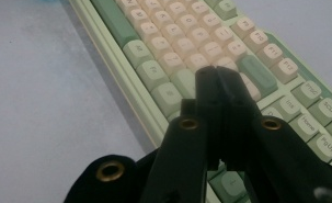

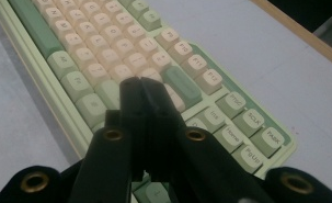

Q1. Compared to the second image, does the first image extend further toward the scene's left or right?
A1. left

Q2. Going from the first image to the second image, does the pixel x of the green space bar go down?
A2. yes

